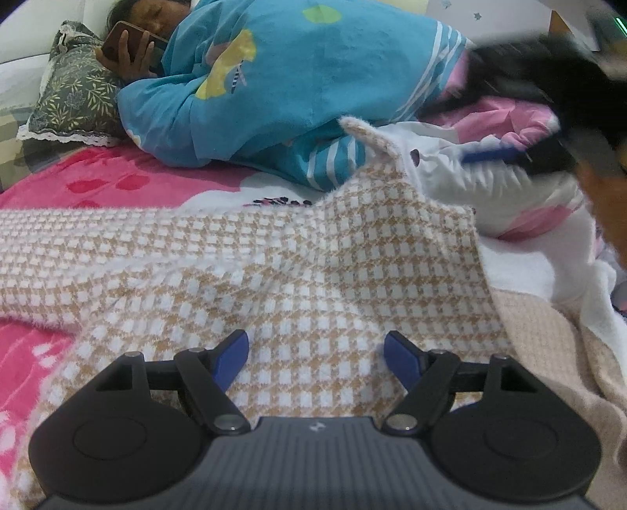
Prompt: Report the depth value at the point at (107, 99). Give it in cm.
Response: Around 33.4 centimetres.

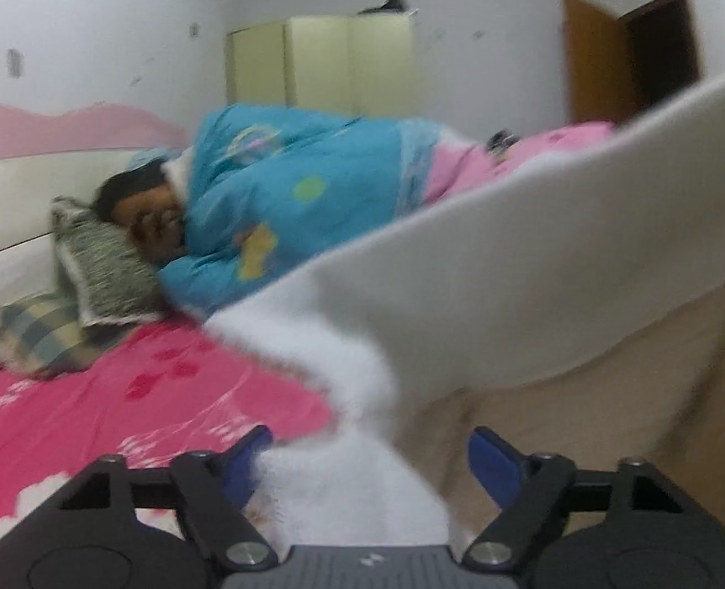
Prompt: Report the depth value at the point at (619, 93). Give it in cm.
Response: Around 233.7 centimetres.

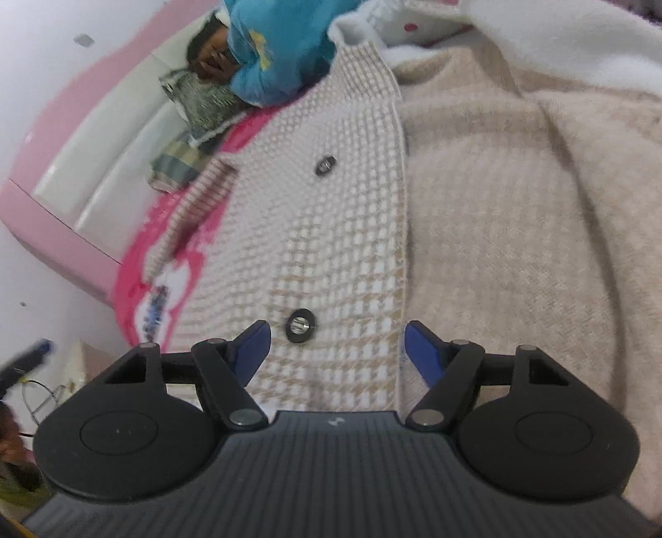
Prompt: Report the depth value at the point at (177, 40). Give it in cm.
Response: Around 87.0 centimetres.

